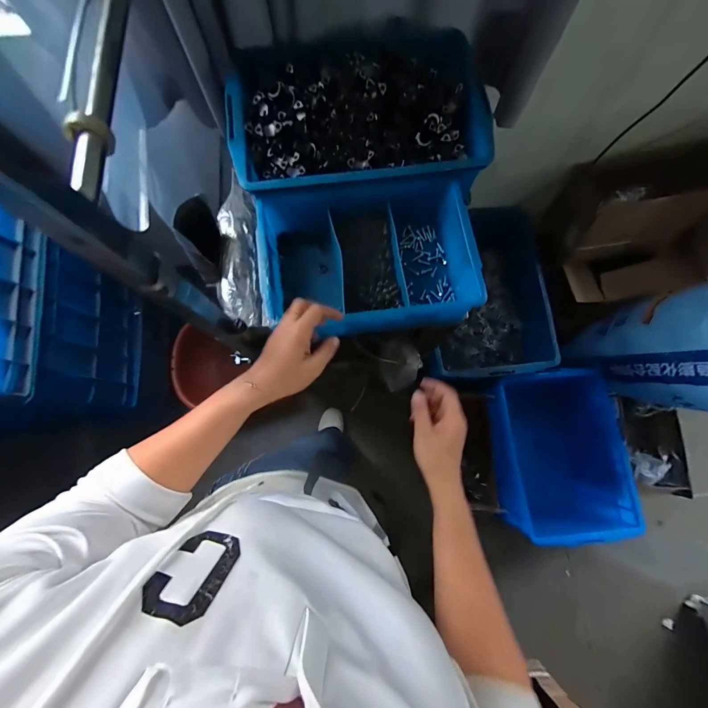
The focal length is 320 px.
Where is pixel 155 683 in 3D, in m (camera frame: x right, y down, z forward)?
(-0.083, 0.138, 0.135)

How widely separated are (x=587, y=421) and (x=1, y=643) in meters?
1.61

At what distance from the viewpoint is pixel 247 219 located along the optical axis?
25.02 inches

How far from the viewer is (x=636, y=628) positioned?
4.625 ft

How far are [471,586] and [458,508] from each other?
0.08 meters

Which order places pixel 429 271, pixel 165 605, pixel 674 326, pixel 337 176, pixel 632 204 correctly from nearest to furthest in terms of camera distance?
pixel 165 605, pixel 337 176, pixel 429 271, pixel 674 326, pixel 632 204

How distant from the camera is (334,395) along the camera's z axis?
1.42m

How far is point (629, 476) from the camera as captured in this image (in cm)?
113.8

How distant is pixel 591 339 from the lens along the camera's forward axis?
117.6 centimetres

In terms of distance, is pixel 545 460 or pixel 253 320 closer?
pixel 253 320

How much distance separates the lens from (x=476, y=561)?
0.38 m

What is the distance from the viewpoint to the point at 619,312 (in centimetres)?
109.4

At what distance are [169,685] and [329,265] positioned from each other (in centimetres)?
56.6

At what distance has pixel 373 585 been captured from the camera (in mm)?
239

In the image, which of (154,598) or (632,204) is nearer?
(154,598)

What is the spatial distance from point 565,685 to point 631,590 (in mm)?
508

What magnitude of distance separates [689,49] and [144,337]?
1.76 metres

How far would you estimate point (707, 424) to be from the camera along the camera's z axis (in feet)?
4.82

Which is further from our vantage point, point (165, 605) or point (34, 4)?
point (34, 4)

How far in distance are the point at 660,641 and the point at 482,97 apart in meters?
2.15

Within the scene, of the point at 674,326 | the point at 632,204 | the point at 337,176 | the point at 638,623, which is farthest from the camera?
the point at 638,623

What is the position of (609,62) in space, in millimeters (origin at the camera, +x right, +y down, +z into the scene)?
(693, -792, 873)

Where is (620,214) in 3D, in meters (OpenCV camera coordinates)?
(0.911, -0.477, 1.098)
